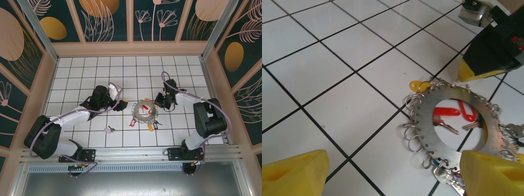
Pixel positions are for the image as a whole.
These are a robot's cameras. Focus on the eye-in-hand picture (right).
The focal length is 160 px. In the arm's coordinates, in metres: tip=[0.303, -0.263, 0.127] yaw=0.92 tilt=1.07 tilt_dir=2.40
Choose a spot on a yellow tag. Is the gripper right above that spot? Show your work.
Yellow tag: pixel (419, 86)
Spot straight below the gripper: (377, 183)
Error right in the picture ≈ 0.063 m
Error up in the picture ≈ 0.151 m
Picture right, in the arm's axes = (cos(yaw), sin(yaw)) = (cos(0.92), sin(0.92)) = (0.606, 0.796)
Picture up, in the arm's axes = (-sin(yaw), cos(yaw)) = (-0.796, 0.606)
Move = error right × picture right + error up × picture up = 0.063 × (0.606, 0.796) + 0.151 × (-0.796, 0.606) = (-0.082, 0.142) m
Goal = tip + move = (0.303, -0.263) + (-0.082, 0.142) = (0.221, -0.121) m
Distance to move = √((-0.082)² + 0.142²) = 0.164 m
Lined up (within 0.02 m)? 0.164 ≥ 0.02, so no
